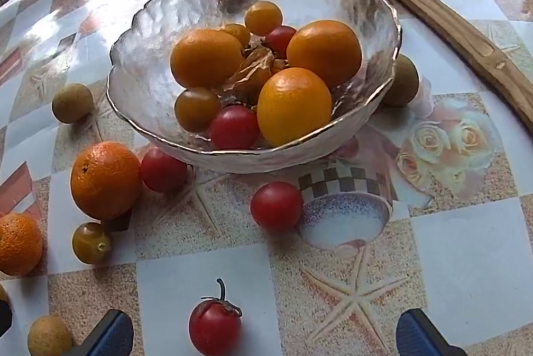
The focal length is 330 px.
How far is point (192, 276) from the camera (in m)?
0.15
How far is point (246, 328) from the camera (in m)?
0.14
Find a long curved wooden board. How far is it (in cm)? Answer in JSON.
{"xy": [455, 30], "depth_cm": 14.6}
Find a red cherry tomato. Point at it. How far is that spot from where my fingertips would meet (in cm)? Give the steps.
Where the fingertips would meet: pixel (266, 311), depth ≈ 12.9 cm
Red cherry tomato: pixel (276, 205), depth ≈ 13.0 cm
Forward = object depth - fingertip depth = 13.0 - 12.9 = 0.1 cm
Right of the fingertips ≈ 0.4 cm
Down from the fingertips ≈ -4.3 cm
Total distance = √(forward² + right² + down²) = √(0.1² + 0.4² + (-4.3)²) = 4.3 cm
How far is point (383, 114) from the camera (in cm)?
15.1
